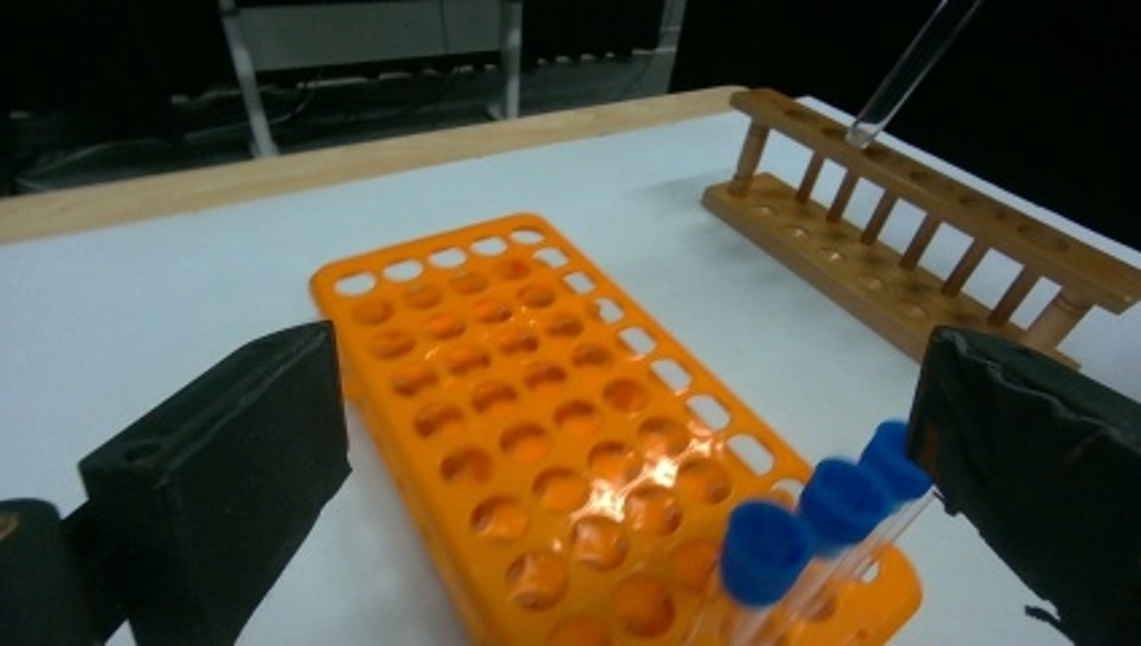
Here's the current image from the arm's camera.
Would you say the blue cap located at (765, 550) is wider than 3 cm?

No.

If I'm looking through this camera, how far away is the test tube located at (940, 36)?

27.1 cm.

